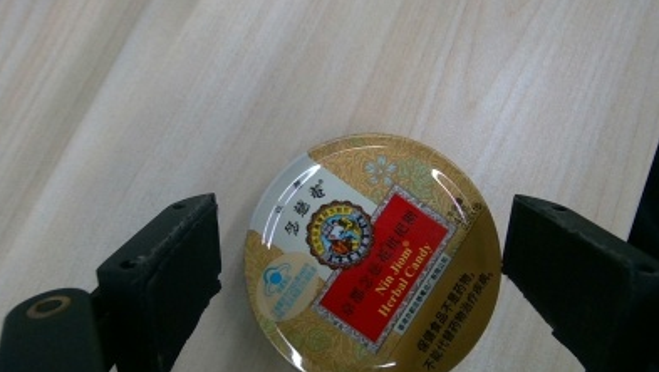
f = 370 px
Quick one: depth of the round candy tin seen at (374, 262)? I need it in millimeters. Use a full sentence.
The camera sees the round candy tin seen at (374, 262) at a depth of 98 mm.
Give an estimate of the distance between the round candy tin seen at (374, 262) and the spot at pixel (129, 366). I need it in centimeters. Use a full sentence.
The actual distance between the round candy tin seen at (374, 262) and the spot at pixel (129, 366) is close to 6.0 cm.
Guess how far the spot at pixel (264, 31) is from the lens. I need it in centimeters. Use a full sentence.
Along the camera's viewing axis, the spot at pixel (264, 31) is 12.9 cm out.
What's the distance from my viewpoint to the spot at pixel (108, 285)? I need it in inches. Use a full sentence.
In this image, the depth of the spot at pixel (108, 285) is roughly 2.4 in.
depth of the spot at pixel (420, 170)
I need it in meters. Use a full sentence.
From the viewpoint of this photo, the spot at pixel (420, 170) is 0.102 m away.
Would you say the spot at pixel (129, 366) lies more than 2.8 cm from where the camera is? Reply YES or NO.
YES
